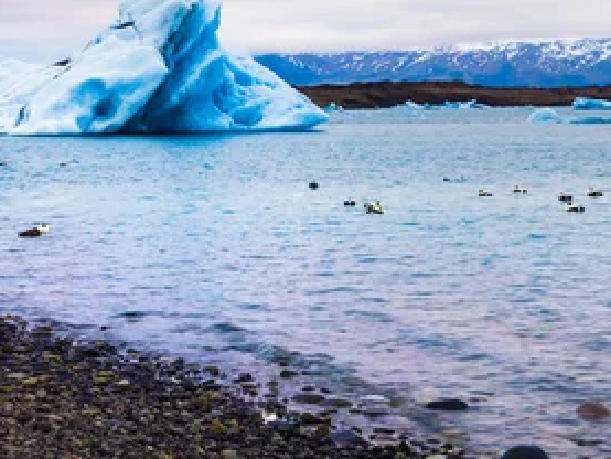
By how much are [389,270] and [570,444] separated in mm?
10620

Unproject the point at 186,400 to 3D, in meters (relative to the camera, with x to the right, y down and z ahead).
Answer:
(-1.16, 1.67, 10.60)

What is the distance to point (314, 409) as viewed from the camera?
10.6m

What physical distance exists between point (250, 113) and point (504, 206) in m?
44.3

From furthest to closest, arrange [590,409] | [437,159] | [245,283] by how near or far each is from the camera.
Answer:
[437,159] > [245,283] > [590,409]

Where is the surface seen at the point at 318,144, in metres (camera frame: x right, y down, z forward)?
(0.94, -6.02, 74.90)

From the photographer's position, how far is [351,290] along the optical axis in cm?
1785

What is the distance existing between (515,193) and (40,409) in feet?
93.9

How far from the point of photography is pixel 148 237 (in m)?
26.1

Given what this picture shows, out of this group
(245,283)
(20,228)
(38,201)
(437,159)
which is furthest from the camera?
(437,159)

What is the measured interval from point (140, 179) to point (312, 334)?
101ft

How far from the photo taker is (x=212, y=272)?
20305mm

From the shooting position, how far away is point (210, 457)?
8.58 meters

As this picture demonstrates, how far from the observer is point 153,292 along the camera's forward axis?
17.9 meters

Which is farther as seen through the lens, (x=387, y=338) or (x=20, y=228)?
(x=20, y=228)

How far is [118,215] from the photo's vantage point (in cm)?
3097

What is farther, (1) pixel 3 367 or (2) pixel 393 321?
(2) pixel 393 321

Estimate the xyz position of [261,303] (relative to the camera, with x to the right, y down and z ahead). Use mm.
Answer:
(-693, 1159, 16934)

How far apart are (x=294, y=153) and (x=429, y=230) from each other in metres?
38.1

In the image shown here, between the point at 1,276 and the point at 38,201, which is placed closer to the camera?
the point at 1,276

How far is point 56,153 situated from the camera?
209ft

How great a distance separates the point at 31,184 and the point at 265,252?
70.4 feet

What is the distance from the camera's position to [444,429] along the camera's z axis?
32.8 ft
